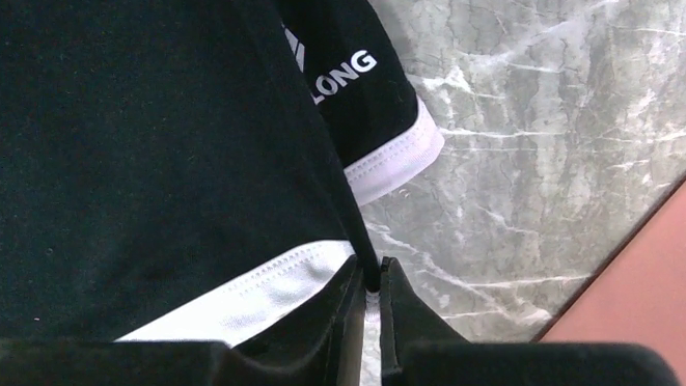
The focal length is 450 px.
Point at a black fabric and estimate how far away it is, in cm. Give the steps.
Location: (327, 12)
Edge pixels: (303, 63), (382, 26)
Size in the image = √((382 - 303)² + (63 - 26)²) = 87 px
True size ≈ 2.4 cm
Depth = focal length × true size / size in the image = 450 × 2.4 / 87 = 12.4 cm
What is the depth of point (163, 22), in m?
0.11
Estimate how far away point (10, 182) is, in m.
0.13
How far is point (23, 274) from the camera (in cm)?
14.7
